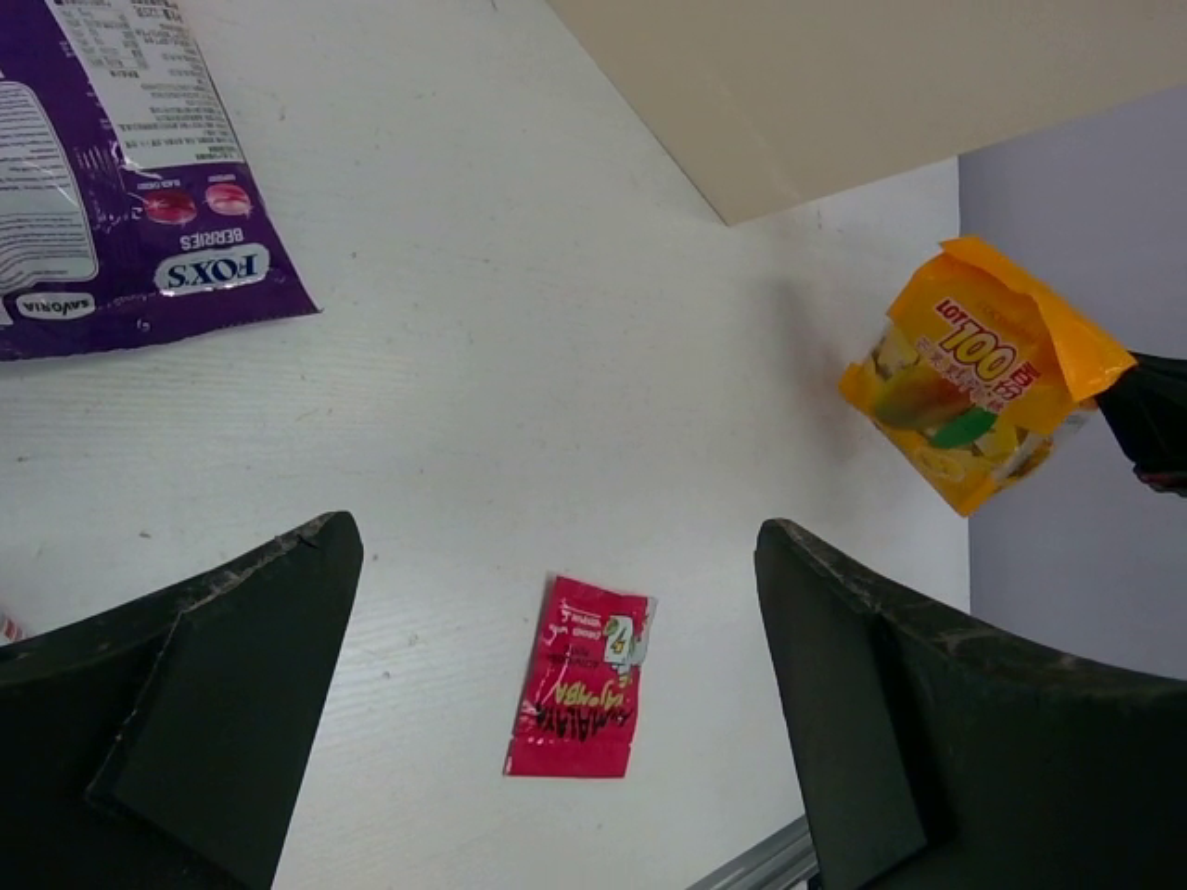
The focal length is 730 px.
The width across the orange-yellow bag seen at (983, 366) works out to 0.134 m.
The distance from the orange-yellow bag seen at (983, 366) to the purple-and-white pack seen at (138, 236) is 0.458 m.
